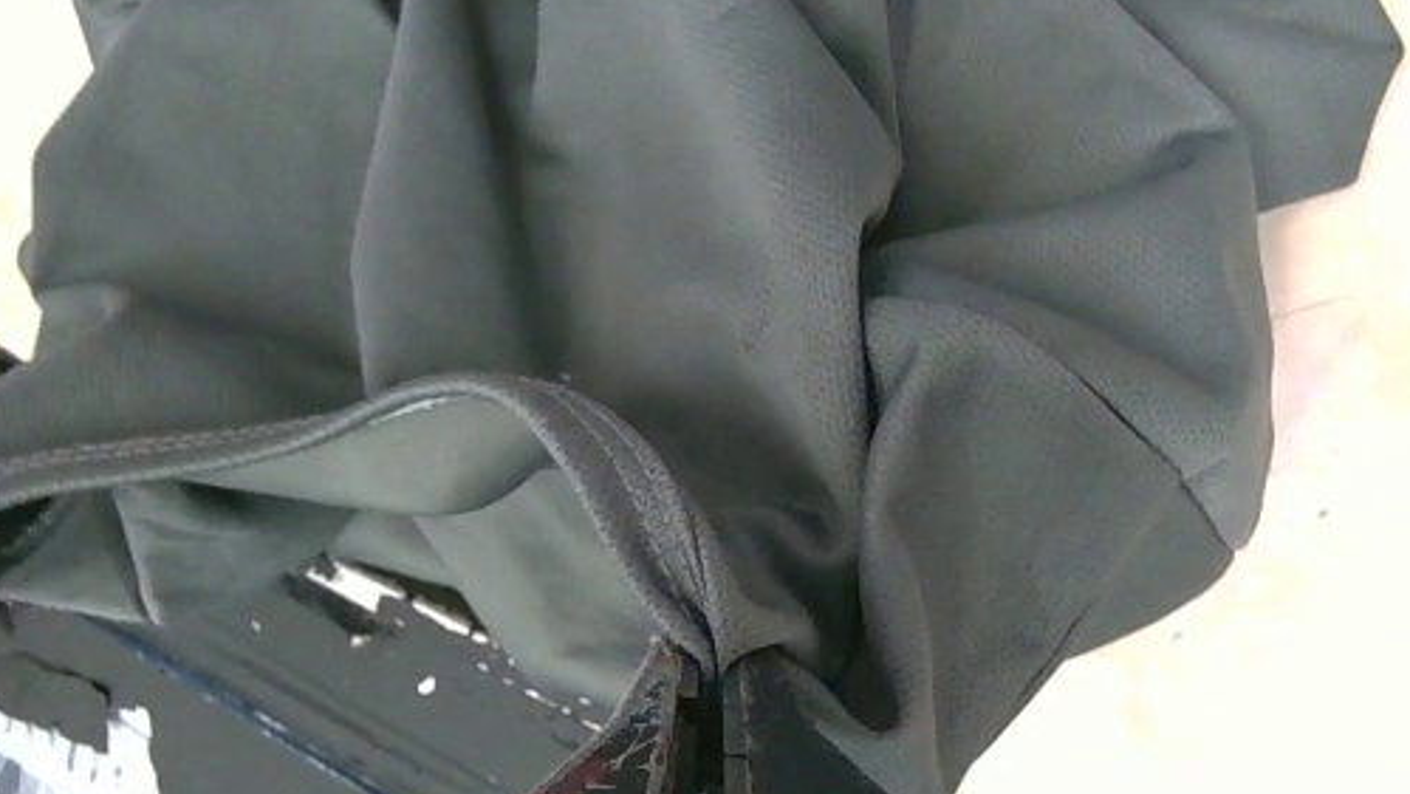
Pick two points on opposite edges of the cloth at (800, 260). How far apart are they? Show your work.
Real size ≈ 25.3 cm
Edges: (65, 112), (1269, 356)
Size in pixels = √((1269 - 65)² + (356 - 112)²) = 1228 px
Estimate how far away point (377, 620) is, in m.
0.32
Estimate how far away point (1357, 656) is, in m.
0.23
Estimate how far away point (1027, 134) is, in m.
0.21
